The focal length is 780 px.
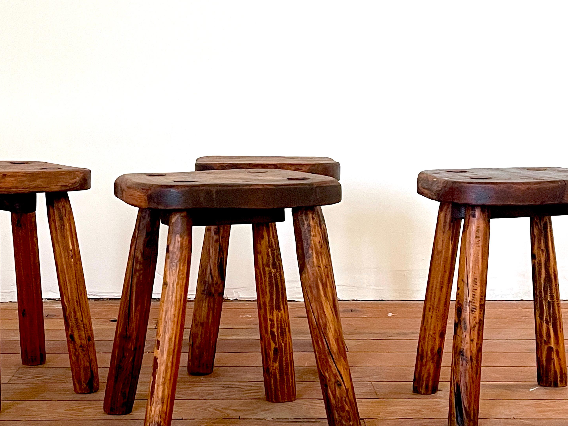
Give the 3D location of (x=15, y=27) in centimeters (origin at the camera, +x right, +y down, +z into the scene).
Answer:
(-85, -59, 244)

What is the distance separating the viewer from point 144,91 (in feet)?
8.09

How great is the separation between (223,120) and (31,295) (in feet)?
3.08

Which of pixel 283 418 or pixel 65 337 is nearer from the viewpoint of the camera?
pixel 283 418

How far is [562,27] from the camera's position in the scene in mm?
2468

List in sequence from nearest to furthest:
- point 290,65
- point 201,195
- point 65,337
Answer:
point 201,195, point 65,337, point 290,65

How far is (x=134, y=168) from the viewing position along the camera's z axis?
251 cm

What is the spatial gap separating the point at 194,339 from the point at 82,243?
0.92 meters

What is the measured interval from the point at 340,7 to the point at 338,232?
716mm

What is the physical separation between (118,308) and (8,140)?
0.66 metres

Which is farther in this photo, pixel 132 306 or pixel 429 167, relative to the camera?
pixel 429 167

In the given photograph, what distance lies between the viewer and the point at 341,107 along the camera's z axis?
2.49 m

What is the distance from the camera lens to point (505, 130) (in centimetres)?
251

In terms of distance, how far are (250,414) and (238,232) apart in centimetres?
107

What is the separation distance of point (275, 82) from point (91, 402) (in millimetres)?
1265

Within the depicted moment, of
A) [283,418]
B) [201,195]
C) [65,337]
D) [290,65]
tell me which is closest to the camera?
[201,195]

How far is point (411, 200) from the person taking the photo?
254 cm

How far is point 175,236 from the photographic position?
129 cm

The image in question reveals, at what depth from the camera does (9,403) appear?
5.10 ft

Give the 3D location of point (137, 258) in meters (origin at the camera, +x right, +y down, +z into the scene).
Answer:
(-0.27, 0.08, 1.45)

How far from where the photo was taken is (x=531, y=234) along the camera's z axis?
164cm

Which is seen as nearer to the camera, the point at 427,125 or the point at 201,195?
the point at 201,195

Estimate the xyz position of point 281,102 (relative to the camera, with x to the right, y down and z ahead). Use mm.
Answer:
(-8, -351, 2486)
